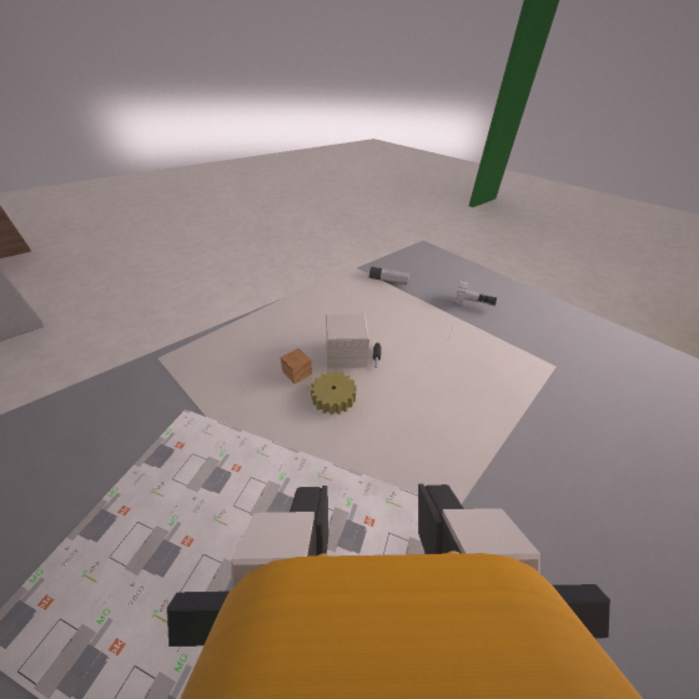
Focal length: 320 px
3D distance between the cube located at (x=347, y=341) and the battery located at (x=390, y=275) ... 23cm
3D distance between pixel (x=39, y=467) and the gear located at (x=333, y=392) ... 30cm
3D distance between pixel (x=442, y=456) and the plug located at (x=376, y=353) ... 15cm
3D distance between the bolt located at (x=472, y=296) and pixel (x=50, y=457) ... 56cm
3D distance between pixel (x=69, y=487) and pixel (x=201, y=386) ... 15cm
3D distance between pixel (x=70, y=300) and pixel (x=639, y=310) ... 332cm
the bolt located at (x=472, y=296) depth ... 51cm
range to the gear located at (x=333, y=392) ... 36cm
